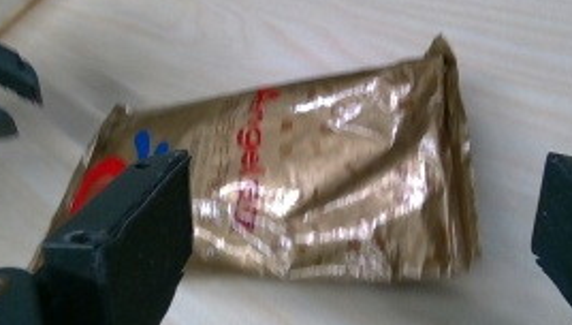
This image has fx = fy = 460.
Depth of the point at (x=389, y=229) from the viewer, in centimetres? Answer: 15.3 centimetres.
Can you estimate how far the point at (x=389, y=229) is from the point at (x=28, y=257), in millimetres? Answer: Best guess: 190 millimetres.
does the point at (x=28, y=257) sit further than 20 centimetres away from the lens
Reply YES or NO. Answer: YES
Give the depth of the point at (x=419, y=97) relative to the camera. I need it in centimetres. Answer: About 16.9 centimetres from the camera.
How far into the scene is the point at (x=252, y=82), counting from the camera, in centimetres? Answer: Depth: 24.8 centimetres.
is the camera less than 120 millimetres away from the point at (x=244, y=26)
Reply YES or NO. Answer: NO
